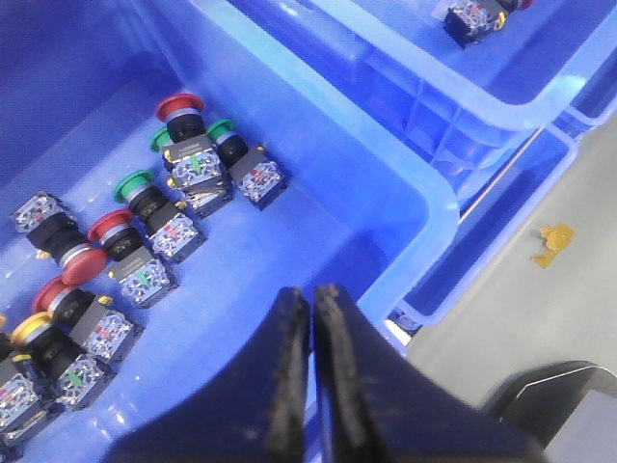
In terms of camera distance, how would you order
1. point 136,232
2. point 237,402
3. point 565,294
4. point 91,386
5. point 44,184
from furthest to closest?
point 565,294
point 44,184
point 136,232
point 91,386
point 237,402

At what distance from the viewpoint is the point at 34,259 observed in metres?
0.400

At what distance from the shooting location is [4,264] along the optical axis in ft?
1.312

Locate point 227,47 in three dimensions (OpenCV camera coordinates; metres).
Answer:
(-0.051, -0.100, 0.292)

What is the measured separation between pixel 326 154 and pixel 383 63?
65 millimetres

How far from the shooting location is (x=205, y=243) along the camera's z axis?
399 millimetres

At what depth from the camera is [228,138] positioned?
15.48 inches

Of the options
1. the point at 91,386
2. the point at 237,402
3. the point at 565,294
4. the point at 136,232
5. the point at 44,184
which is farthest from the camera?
the point at 565,294

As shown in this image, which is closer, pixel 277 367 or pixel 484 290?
pixel 277 367

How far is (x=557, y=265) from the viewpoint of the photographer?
109.5 cm

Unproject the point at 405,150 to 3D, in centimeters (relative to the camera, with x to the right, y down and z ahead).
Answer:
(5.0, -3.1, 24.7)

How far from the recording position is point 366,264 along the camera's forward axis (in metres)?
0.383

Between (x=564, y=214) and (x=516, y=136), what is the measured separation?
988 mm

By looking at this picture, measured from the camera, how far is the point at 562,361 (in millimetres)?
1046

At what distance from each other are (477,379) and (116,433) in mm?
885

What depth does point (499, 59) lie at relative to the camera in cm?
45.1

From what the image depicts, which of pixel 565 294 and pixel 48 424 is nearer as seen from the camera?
pixel 48 424

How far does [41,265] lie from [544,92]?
0.393 metres

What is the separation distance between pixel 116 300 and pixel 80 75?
190 mm

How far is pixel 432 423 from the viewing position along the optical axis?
0.203 ft

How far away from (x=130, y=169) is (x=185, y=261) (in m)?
0.101

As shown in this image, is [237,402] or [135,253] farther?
[135,253]

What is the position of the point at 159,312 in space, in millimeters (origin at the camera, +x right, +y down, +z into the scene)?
(-121, 83, 385)
